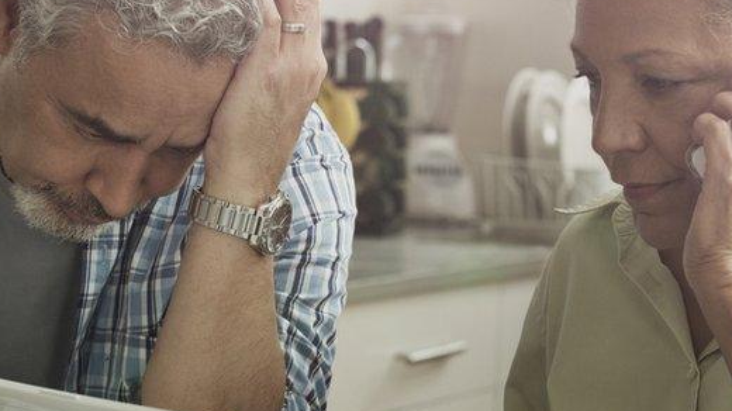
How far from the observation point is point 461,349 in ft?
9.10

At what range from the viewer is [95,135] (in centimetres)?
131

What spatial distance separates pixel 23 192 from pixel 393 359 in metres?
1.34

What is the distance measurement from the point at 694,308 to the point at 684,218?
0.13 metres

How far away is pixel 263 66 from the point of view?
53.1 inches

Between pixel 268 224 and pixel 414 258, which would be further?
pixel 414 258

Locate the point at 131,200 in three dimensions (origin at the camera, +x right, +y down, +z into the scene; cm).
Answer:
(-21, 0, 134)

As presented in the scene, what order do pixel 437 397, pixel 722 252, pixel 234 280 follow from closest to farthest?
pixel 722 252 → pixel 234 280 → pixel 437 397

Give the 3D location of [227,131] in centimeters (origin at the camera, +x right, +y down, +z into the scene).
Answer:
(-13, -7, 136)

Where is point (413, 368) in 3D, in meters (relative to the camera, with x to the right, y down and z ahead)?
(0.09, 0.30, 2.70)

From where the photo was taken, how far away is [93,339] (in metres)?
1.54

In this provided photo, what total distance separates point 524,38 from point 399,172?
51 cm

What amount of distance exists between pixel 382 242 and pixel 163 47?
1.78 meters

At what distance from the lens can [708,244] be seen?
46.7 inches

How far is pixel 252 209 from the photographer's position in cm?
140

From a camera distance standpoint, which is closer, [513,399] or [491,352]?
[513,399]

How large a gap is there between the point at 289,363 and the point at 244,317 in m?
0.12

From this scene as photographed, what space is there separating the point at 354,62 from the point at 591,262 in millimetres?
1659

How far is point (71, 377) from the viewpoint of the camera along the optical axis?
1.53 metres

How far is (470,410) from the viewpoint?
2861mm

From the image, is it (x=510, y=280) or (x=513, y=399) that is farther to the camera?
(x=510, y=280)

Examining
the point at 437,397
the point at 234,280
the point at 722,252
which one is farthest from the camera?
the point at 437,397

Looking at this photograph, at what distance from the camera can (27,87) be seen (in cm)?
134
